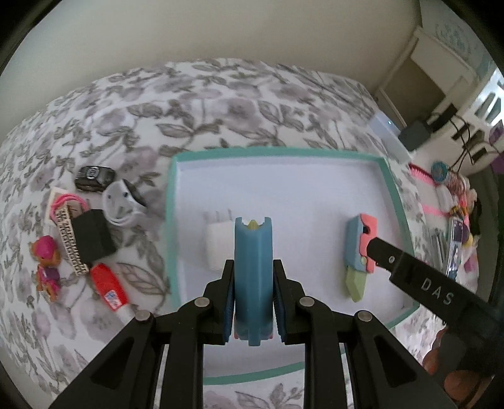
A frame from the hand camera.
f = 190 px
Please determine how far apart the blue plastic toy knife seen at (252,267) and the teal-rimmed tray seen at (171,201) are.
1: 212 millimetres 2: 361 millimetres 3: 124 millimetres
3
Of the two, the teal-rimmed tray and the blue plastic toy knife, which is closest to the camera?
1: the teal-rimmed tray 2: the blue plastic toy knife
2
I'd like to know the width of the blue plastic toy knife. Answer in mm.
19 millimetres
